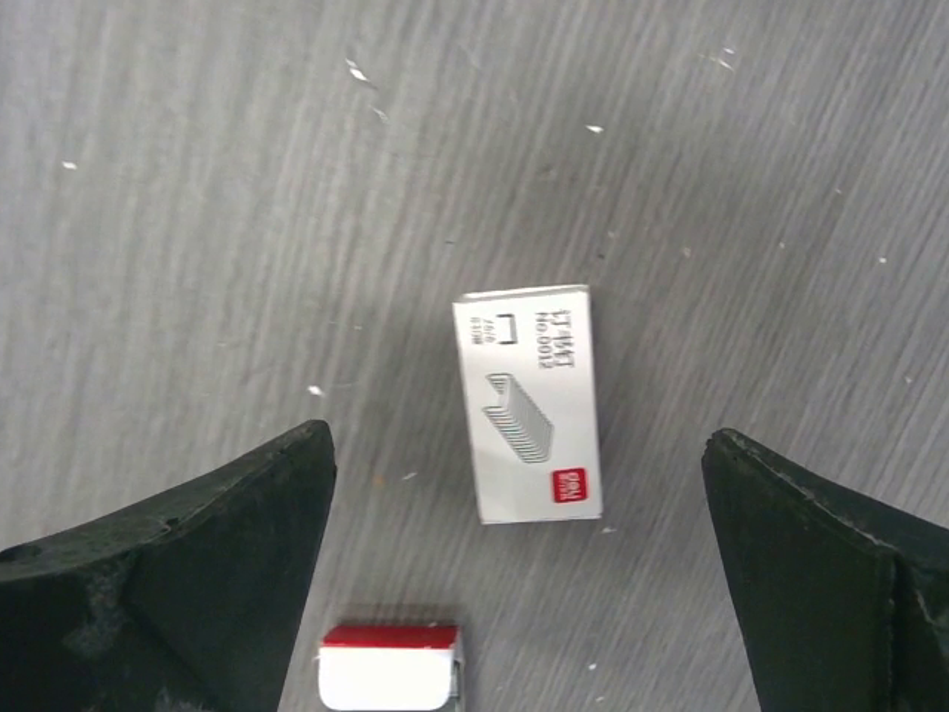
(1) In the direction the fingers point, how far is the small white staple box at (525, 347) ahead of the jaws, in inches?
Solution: 0.6
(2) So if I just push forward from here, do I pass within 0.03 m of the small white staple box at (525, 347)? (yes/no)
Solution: yes
